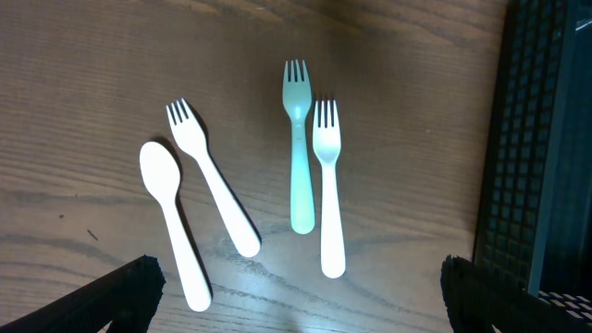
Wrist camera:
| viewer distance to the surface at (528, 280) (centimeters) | 20.6 |
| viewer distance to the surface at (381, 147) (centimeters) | 28.1 |
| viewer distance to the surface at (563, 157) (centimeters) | 27.7 |
